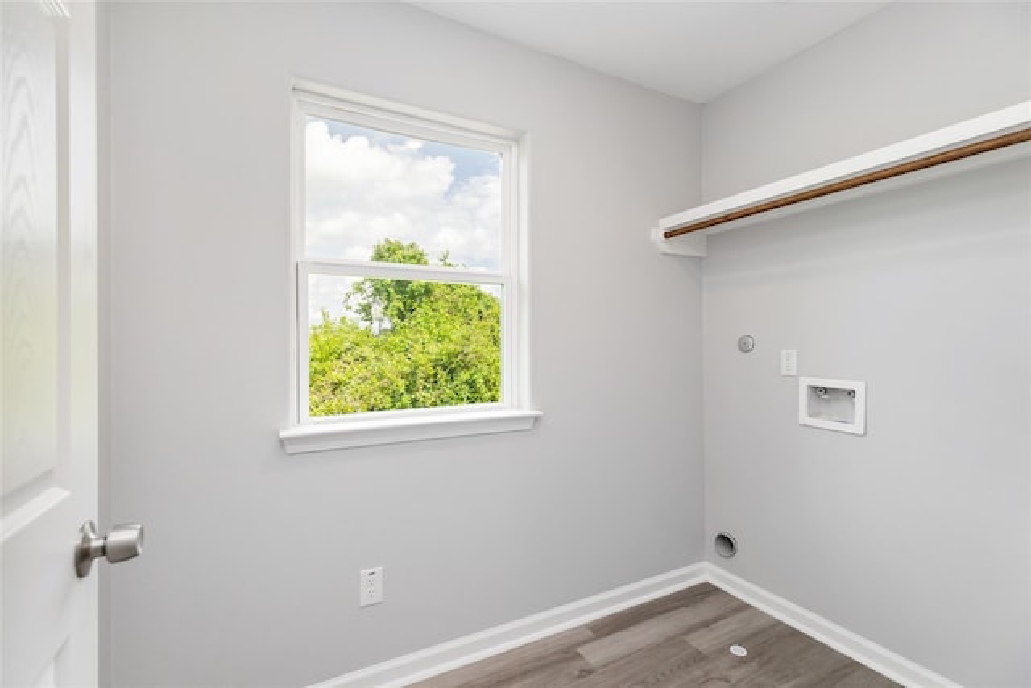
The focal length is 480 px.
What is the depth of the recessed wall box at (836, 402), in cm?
203.3
